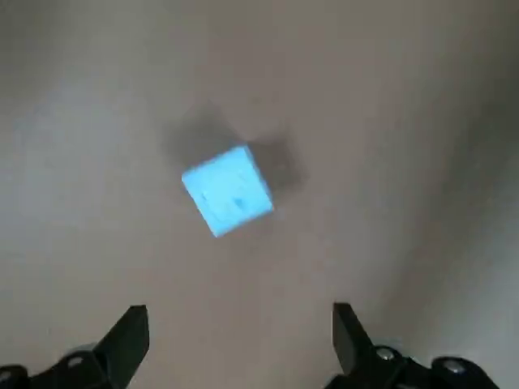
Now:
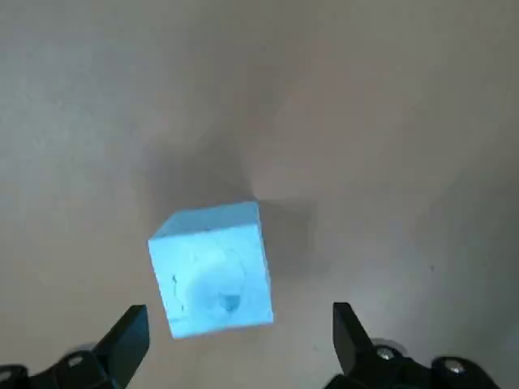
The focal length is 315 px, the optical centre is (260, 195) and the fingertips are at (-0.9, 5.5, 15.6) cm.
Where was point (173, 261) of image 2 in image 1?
[201, 185]
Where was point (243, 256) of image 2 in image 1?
[241, 170]
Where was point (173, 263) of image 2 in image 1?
[201, 187]
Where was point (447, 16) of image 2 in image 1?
out of view
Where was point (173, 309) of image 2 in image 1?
[209, 218]
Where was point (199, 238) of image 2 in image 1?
[213, 167]
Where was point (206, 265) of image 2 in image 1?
[221, 182]
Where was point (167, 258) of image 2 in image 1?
[197, 184]
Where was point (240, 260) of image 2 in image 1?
[240, 174]
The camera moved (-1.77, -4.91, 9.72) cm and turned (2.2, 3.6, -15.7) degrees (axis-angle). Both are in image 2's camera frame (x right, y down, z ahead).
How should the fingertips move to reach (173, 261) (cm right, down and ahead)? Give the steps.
In image 1: (201, 185)
Lens distortion: small
Corrected for the turn = (201, 185) rotated by (-2.2, -3.6, 15.7) degrees = (184, 178)
Parallax in y = 178 - 261 = -83 px
Pixels from centre = 178 - 195 = -17 px
Depth = (focal length * move down - pixels from centre * move ahead) / parallax = (315 * (-4.91) - (-17) * 9.72) / (-83) = (-1546.65 - (-165.24)) / (-83) = -1381.41 / (-83) = 16.6 cm
Right of the camera = (x - centre x) * depth / focal length = (173 - 260) * 16.6 / 315 = -4.6 cm
Down from the camera = (y - centre y) * depth / focal length = (261 - 195) * 16.6 / 315 = 3.5 cm
Offset = (right, down, depth) - fingertips = (-4.6, 3.5, 16.6) - (-0.9, 5.5, 15.6) = (-3.7, -2.0, 1.0) cm
If I closed now, would that point be between the fingertips? no
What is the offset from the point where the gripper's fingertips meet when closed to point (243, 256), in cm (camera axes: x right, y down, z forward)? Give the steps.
In image 1: (241, 170)
Lens distortion: small
Corrected for the turn = (241, 170) rotated by (-2.2, -3.6, 15.7) degrees = (227, 175)
Parallax in y = 175 - 256 = -81 px
Pixels from centre = 175 - 195 = -20 px
Depth = (focal length * move down - pixels from centre * move ahead) / parallax = (315 * (-4.91) - (-20) * 9.72) / (-81) = (-1546.65 - (-194.4)) / (-81) = -1352.25 / (-81) = 16.7 cm
Right of the camera = (x - centre x) * depth / focal length = (243 - 260) * 16.7 / 315 = -0.9 cm
Down from the camera = (y - centre y) * depth / focal length = (256 - 195) * 16.7 / 315 = 3.2 cm
Offset = (right, down, depth) - fingertips = (-0.9, 3.2, 16.7) - (-0.9, 5.5, 15.6) = (0.0, -2.3, 1.1) cm
If I closed now, would that point be between the fingertips? no
